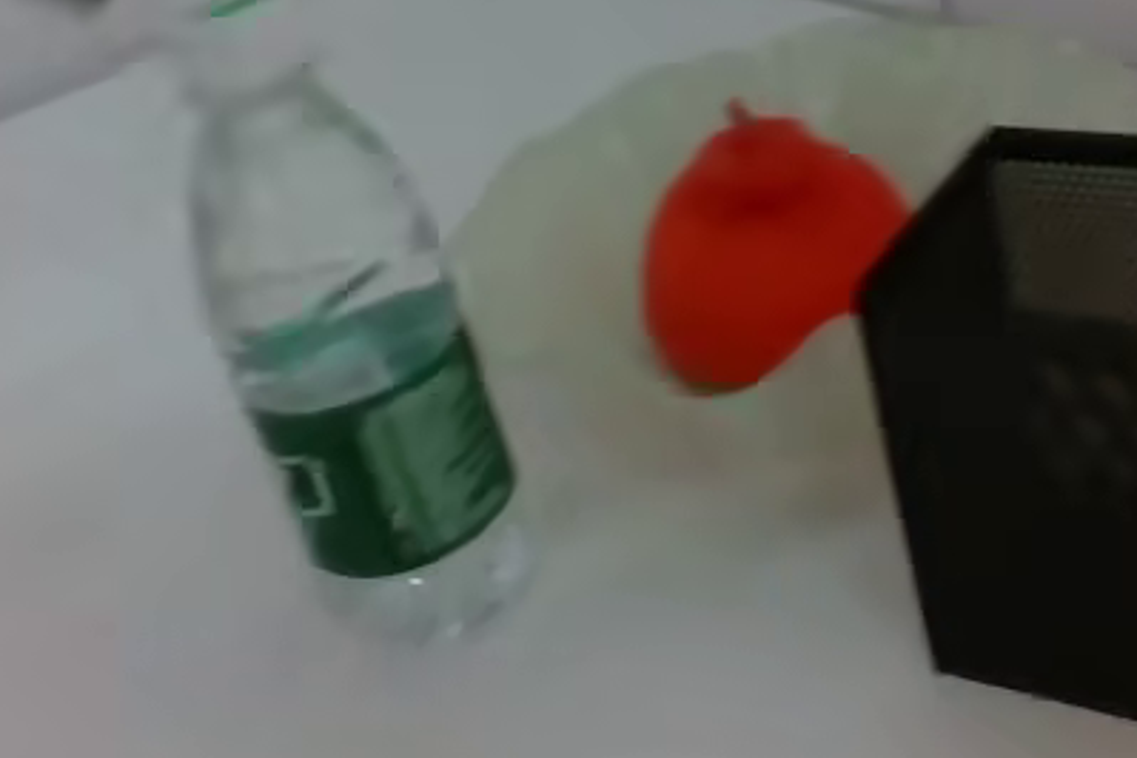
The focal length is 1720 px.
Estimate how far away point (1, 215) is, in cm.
79.4
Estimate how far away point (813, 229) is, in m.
0.510
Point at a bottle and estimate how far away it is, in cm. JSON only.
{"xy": [314, 240], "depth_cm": 41.3}
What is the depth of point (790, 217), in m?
0.511
